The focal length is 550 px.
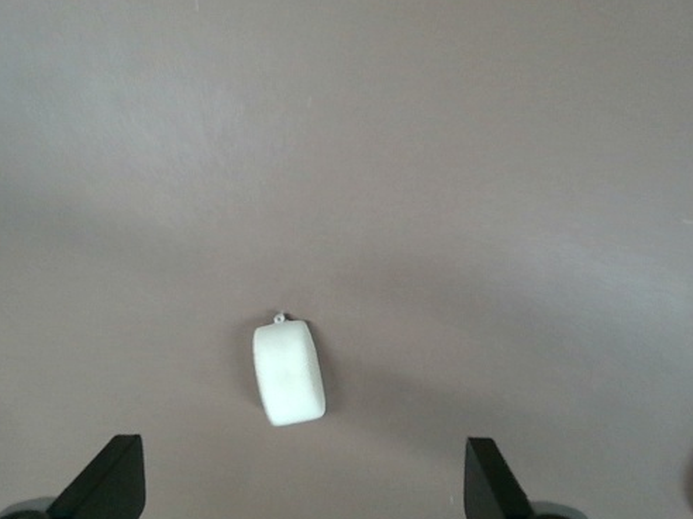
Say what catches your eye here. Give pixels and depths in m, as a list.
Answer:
- bun (289, 370): 0.334 m

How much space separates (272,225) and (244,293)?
1.89 inches

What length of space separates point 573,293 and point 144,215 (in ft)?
0.94

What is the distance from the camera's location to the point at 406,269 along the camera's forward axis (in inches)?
14.11

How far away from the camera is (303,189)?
1.149 feet

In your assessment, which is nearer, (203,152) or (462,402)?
(203,152)

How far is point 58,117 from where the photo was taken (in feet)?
1.11

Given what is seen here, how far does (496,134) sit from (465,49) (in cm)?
5.6

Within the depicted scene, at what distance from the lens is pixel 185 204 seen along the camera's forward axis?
13.71 inches

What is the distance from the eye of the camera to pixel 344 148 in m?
0.35

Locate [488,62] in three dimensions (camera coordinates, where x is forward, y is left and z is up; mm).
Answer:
(346, -89, 125)

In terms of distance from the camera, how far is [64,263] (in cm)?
34.9

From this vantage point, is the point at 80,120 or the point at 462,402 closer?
the point at 80,120

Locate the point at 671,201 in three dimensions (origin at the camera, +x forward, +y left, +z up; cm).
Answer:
(36.0, -21.4, 3.8)

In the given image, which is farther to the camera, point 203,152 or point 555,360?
point 555,360

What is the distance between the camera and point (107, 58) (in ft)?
1.10

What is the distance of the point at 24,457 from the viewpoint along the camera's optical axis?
0.36m

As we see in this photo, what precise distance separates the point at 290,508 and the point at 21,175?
283 millimetres
